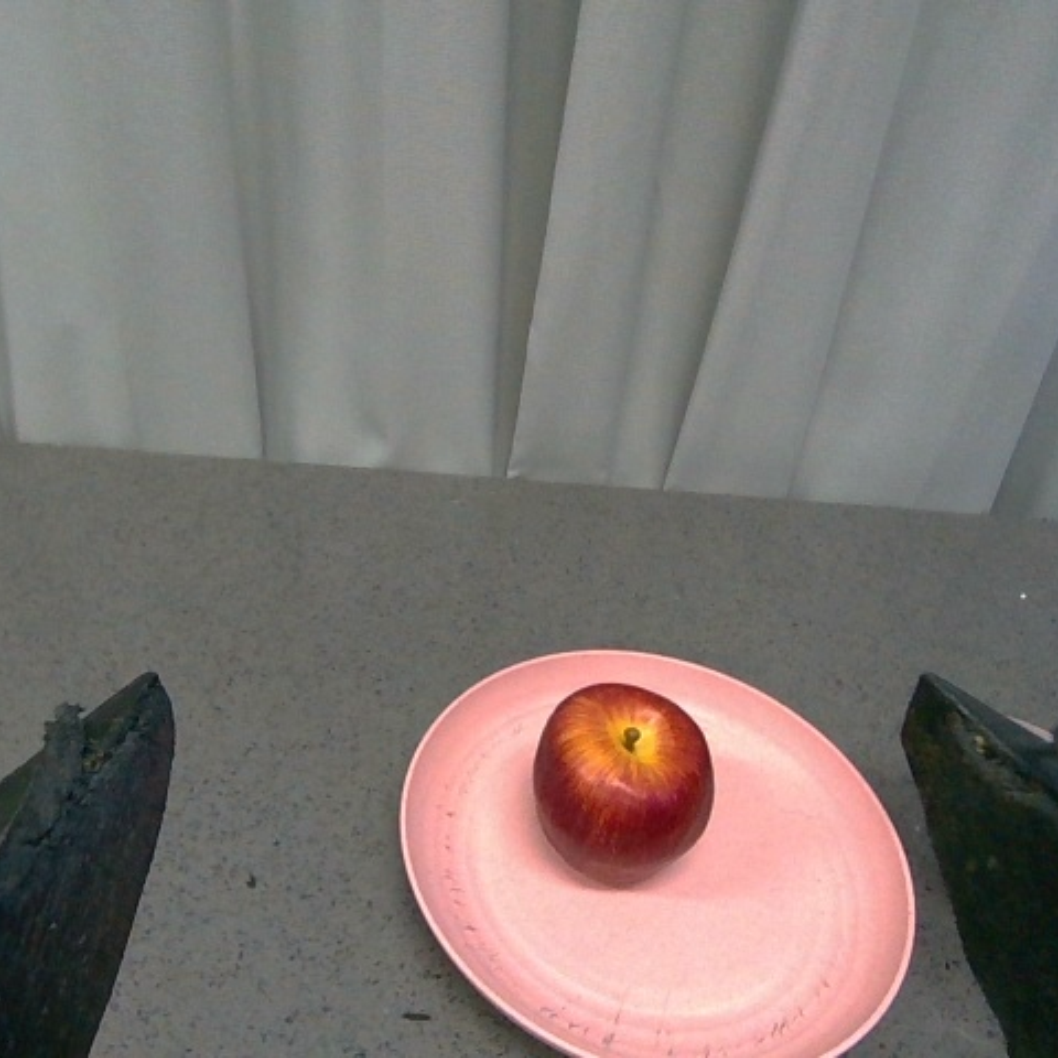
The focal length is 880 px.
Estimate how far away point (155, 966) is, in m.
0.356
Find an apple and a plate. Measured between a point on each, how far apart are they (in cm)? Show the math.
Apple: pixel (622, 765), depth ≈ 36.4 cm
Plate: pixel (765, 946), depth ≈ 37.2 cm
Gap in the image plane ≈ 10.2 cm
Depth gap = 37.2 − 36.4 = 0.8 cm
Distance = √(gap in the image plane² + depth gap²) = √(10.2² + 0.8²) = 10.2 cm
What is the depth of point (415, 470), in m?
0.725
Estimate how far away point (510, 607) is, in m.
0.576
